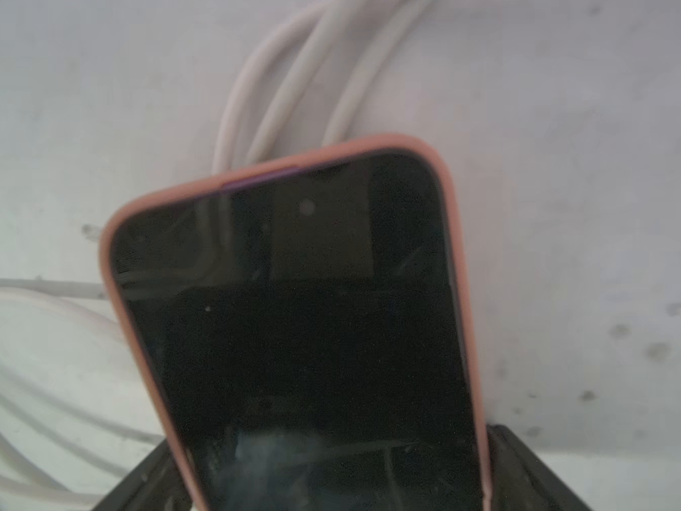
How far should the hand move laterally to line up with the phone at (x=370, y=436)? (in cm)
I'd say 1.1 centimetres right.
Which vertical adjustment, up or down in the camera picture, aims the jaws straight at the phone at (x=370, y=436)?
Up from the camera's view.
